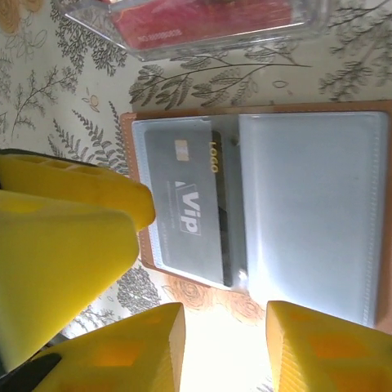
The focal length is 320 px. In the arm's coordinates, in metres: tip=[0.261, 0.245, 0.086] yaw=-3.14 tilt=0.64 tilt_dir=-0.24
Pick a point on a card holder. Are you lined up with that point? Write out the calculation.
Card holder: pixel (317, 212)
Spot straight below the gripper: (306, 241)
Offset right in the image ≈ 0.004 m
Offset up in the image ≈ 0.014 m
Image right, in the arm's axes = (cos(yaw), sin(yaw)) = (cos(-3.14), sin(-3.14)) = (-1.000, -0.002)
Image up, in the arm's axes = (-sin(yaw), cos(yaw)) = (0.002, -1.000)
Move = offset right · image right + offset up · image up = 0.004 · (-1.000, -0.002) + 0.014 · (0.002, -1.000) = (-0.004, -0.014) m
New position = tip + move = (0.261, 0.245) + (-0.004, -0.014) = (0.257, 0.231) m
Distance to move = √((-0.004)² + (-0.014)²) = 0.015 m
Lined up (within 0.02 m)? 0.015 < 0.02, so yes
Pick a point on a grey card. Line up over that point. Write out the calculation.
Grey card: pixel (183, 208)
Spot straight below the gripper: (306, 241)
Offset right in the image ≈ -0.071 m
Offset up in the image ≈ 0.003 m
Image right, in the arm's axes = (cos(yaw), sin(yaw)) = (cos(-3.14), sin(-3.14)) = (-1.000, -0.002)
Image up, in the arm's axes = (-sin(yaw), cos(yaw)) = (0.002, -1.000)
Move = offset right · image right + offset up · image up = -0.071 · (-1.000, -0.002) + 0.003 · (0.002, -1.000) = (0.071, -0.003) m
New position = tip + move = (0.261, 0.245) + (0.071, -0.003) = (0.332, 0.242) m
Distance to move = √(0.071² + (-0.003)²) = 0.071 m
Lined up before the move (within 0.02 m)? 0.071 ≥ 0.02, so no
